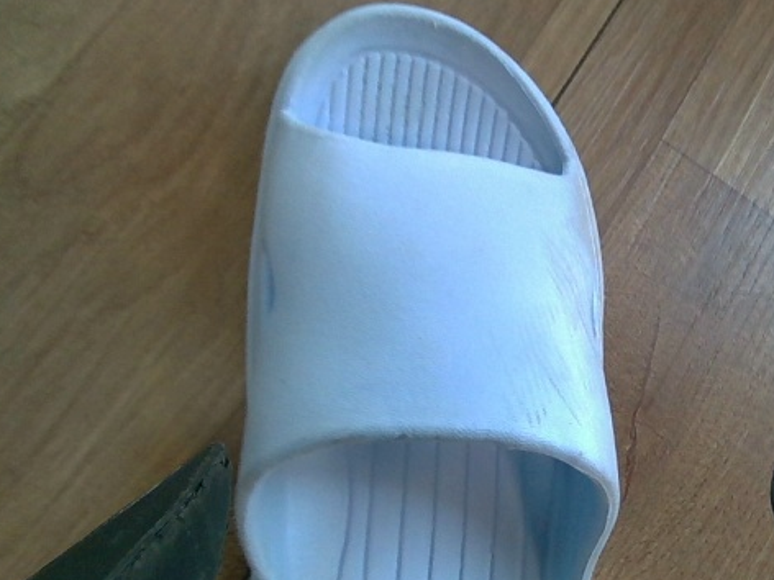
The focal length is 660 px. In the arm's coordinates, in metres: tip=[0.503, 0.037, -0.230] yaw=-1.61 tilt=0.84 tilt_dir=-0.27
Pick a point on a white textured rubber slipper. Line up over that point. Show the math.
White textured rubber slipper: at (427, 497)
Going straight down, the gripper lands at: (404, 483)
Error right in the image ~ 0.006 m
Error up in the image ~ -0.003 m
Image right, in the arm's axes = (cos(yaw), sin(yaw)) = (cos(-1.61), sin(-1.61)) = (-0.039, -0.999)
Image up, in the arm's axes = (-sin(yaw), cos(yaw)) = (0.999, -0.039)
Move = error right * image right + error up * image up = 0.006 * (-0.039, -0.999) + (-0.003) * (0.999, -0.039) = (-0.003, -0.006) m
New position = tip + move = (0.503, 0.037) + (-0.003, -0.006) = (0.500, 0.031) m
Length of the move = sqrt((-0.003)**2 + (-0.006)**2) = 0.007 m
Lined up before moving (within 0.02 m)? 0.007 < 0.02, so yes
